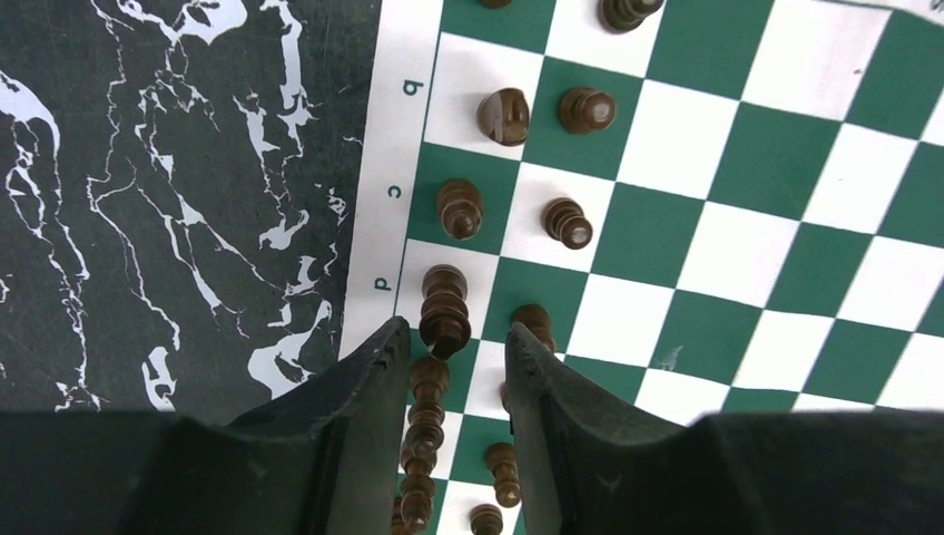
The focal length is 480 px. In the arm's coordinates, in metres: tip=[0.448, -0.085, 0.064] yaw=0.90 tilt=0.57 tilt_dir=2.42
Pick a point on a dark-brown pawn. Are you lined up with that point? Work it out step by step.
Dark-brown pawn: at (502, 116)
Where the gripper would land: (455, 321)
Offset right in the picture ~ 0.013 m
Offset up in the picture ~ 0.063 m
Picture right, in the arm's axes = (cos(yaw), sin(yaw)) = (cos(0.90), sin(0.90)) = (0.622, 0.783)
Picture up, in the arm's axes = (-sin(yaw), cos(yaw)) = (-0.783, 0.622)
Move = offset right * picture right + offset up * picture up = 0.013 * (0.622, 0.783) + 0.063 * (-0.783, 0.622) = (-0.041, 0.049) m
Goal = tip + move = (0.448, -0.085) + (-0.041, 0.049) = (0.407, -0.036) m
Distance to move = sqrt((-0.041)**2 + 0.049**2) = 0.064 m
Lined up (within 0.02 m)? 0.064 >= 0.02, so no
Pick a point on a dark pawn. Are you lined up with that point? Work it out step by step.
Dark pawn: at (588, 106)
Where the gripper would land: (455, 321)
Offset right in the picture ~ 0.041 m
Offset up in the picture ~ 0.066 m
Picture right, in the arm's axes = (cos(yaw), sin(yaw)) = (cos(0.90), sin(0.90)) = (0.622, 0.783)
Picture up, in the arm's axes = (-sin(yaw), cos(yaw)) = (-0.783, 0.622)
Move = offset right * picture right + offset up * picture up = 0.041 * (0.622, 0.783) + 0.066 * (-0.783, 0.622) = (-0.026, 0.073) m
Goal = tip + move = (0.448, -0.085) + (-0.026, 0.073) = (0.422, -0.012) m
Distance to move = sqrt((-0.026)**2 + 0.073**2) = 0.077 m
Lined up (within 0.02 m)? 0.077 >= 0.02, so no
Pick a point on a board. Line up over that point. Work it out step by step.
Board: at (745, 298)
Where the gripper would land: (455, 321)
Offset right in the picture ~ 0.119 m
Offset up in the picture ~ -0.007 m (measured in the arm's xy plane; from this camera angle, the point appears above the landing spot)
Picture right, in the arm's axes = (cos(yaw), sin(yaw)) = (cos(0.90), sin(0.90)) = (0.622, 0.783)
Picture up, in the arm's axes = (-sin(yaw), cos(yaw)) = (-0.783, 0.622)
Move = offset right * picture right + offset up * picture up = 0.119 * (0.622, 0.783) + (-0.007) * (-0.783, 0.622) = (0.079, 0.089) m
Goal = tip + move = (0.448, -0.085) + (0.079, 0.089) = (0.527, 0.004) m
Distance to move = sqrt(0.079**2 + 0.089**2) = 0.119 m
Lined up to begin with (within 0.02 m)? 0.119 >= 0.02, so no
